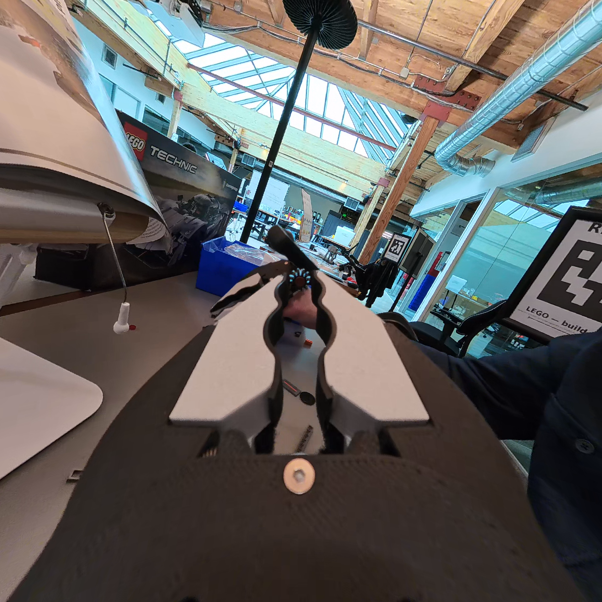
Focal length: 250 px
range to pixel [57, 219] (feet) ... 0.5
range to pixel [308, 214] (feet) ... 7.5
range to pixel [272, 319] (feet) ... 0.3
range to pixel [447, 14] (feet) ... 8.8
